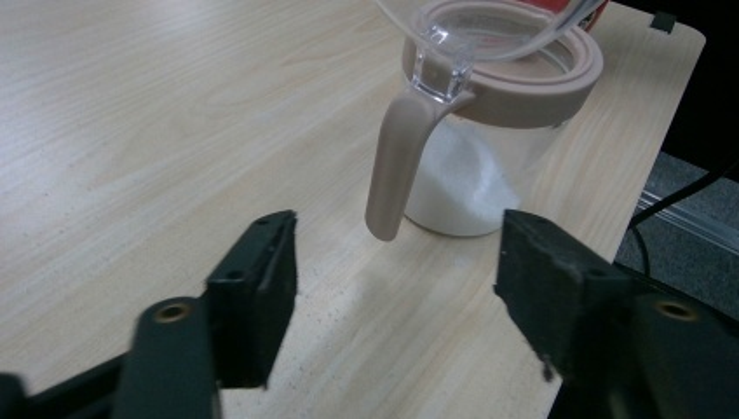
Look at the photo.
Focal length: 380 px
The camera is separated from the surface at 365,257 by 191 mm.
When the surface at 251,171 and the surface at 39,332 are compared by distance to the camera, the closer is the surface at 39,332.
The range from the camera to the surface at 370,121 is 259 mm.
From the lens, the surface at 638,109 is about 301 mm away.
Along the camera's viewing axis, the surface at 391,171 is 143 mm out.
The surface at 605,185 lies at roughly 240 mm from the camera.
